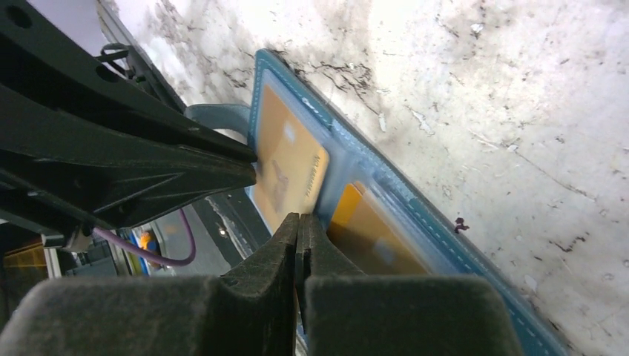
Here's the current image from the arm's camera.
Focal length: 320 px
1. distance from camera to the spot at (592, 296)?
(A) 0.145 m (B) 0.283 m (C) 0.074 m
C
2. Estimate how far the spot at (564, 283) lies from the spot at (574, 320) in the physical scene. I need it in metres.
0.010 m.
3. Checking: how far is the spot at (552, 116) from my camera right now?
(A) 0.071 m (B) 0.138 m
A
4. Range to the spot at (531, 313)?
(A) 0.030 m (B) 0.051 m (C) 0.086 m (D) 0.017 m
C
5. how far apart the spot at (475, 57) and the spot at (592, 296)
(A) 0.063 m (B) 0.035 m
A
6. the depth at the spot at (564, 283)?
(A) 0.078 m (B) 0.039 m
A
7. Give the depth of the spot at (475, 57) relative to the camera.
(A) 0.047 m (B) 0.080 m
B
